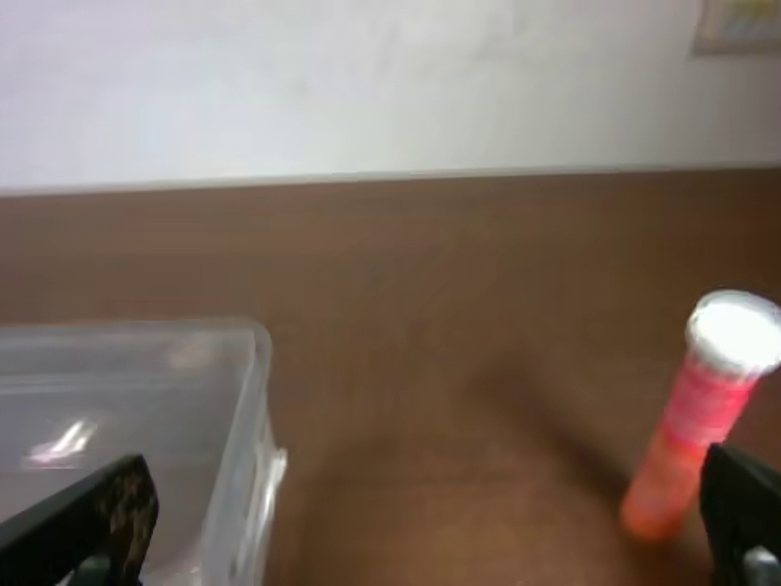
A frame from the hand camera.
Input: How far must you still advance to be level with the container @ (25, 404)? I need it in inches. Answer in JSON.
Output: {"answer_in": 6.5}
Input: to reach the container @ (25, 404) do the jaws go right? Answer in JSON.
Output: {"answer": false}
